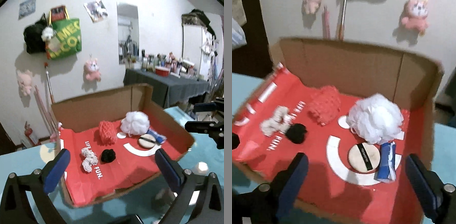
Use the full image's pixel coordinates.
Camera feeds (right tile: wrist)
- required jaw opening for the pouf seen at [375, 118]: 8.0 centimeters
- direct distance the powder puff seen at [363, 158]–the pouf seen at [375, 118]: 6.9 centimeters
- the powder puff seen at [363, 158] distance from viewpoint: 25.5 centimeters
- the pouf seen at [375, 118] real-world length: 11.4 centimeters
